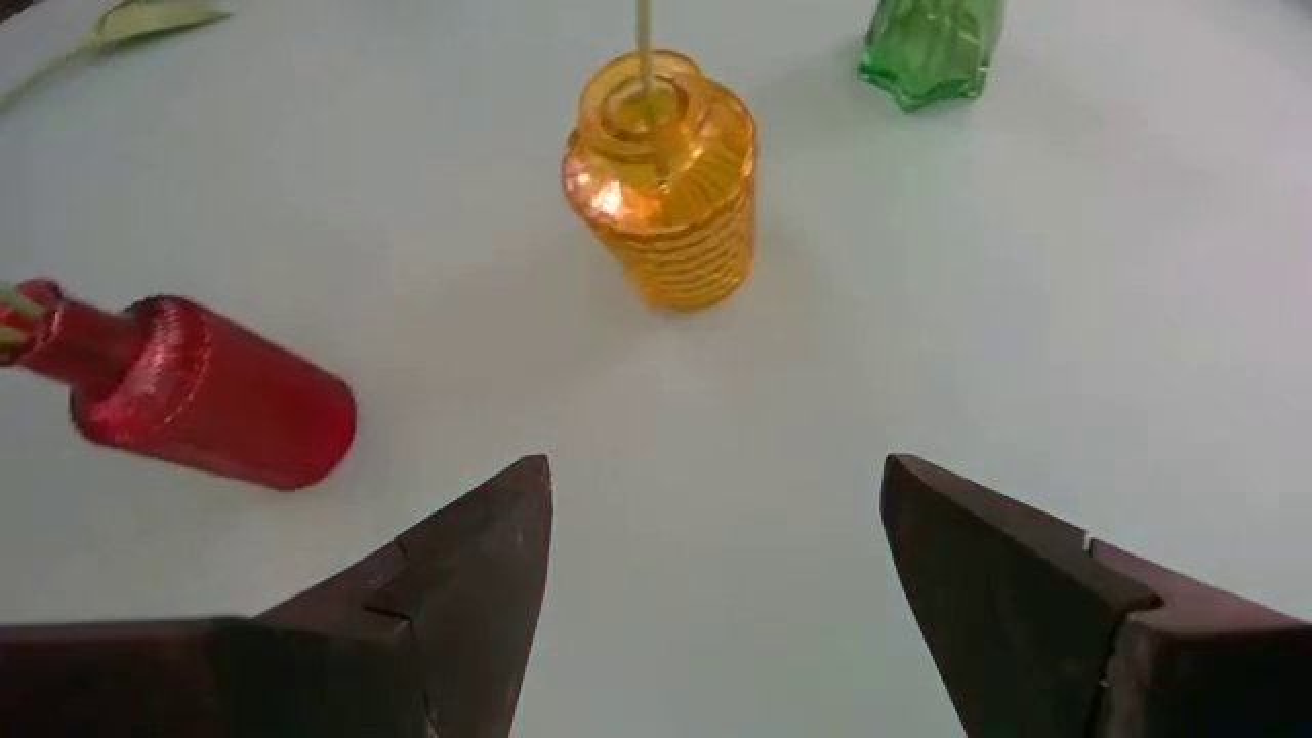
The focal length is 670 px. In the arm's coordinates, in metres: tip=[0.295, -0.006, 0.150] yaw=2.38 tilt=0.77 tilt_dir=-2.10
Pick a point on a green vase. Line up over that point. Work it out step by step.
Green vase: at (931, 37)
Going straight down, the gripper lands at: (789, 568)
Error right in the image ~ 0.076 m
Error up in the image ~ 0.212 m
Image right, in the arm's axes = (cos(yaw), sin(yaw)) = (cos(2.38), sin(2.38)) = (-0.724, 0.690)
Image up, in the arm's axes = (-sin(yaw), cos(yaw)) = (-0.690, -0.724)
Move = error right * image right + error up * image up = 0.076 * (-0.724, 0.690) + 0.212 * (-0.690, -0.724) = (-0.201, -0.101) m
Goal = tip + move = (0.295, -0.006) + (-0.201, -0.101) = (0.094, -0.107) m
Length of the move = sqrt((-0.201)**2 + (-0.101)**2) = 0.225 m
Already lined up (within 0.02 m)? 0.225 >= 0.02, so no
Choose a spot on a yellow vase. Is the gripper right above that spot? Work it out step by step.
Yellow vase: at (659, 167)
Going straight down, the gripper lands at: (789, 568)
Error right in the image ~ -0.030 m
Error up in the image ~ 0.122 m
Image right, in the arm's axes = (cos(yaw), sin(yaw)) = (cos(2.38), sin(2.38)) = (-0.724, 0.690)
Image up, in the arm's axes = (-sin(yaw), cos(yaw)) = (-0.690, -0.724)
Move = error right * image right + error up * image up = -0.030 * (-0.724, 0.690) + 0.122 * (-0.690, -0.724) = (-0.062, -0.109) m
Goal = tip + move = (0.295, -0.006) + (-0.062, -0.109) = (0.233, -0.115) m
Length of the move = sqrt((-0.062)**2 + (-0.109)**2) = 0.125 m
Lined up (within 0.02 m)? 0.125 >= 0.02, so no
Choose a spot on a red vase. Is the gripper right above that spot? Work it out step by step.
Red vase: at (197, 398)
Going straight down, the gripper lands at: (789, 568)
Error right in the image ~ -0.194 m
Error up in the image ~ 0.051 m
Image right, in the arm's axes = (cos(yaw), sin(yaw)) = (cos(2.38), sin(2.38)) = (-0.724, 0.690)
Image up, in the arm's axes = (-sin(yaw), cos(yaw)) = (-0.690, -0.724)
Move = error right * image right + error up * image up = -0.194 * (-0.724, 0.690) + 0.051 * (-0.690, -0.724) = (0.105, -0.171) m
Goal = tip + move = (0.295, -0.006) + (0.105, -0.171) = (0.400, -0.177) m
Length of the move = sqrt(0.105**2 + (-0.171)**2) = 0.201 m
Lined up (within 0.02 m)? 0.201 >= 0.02, so no
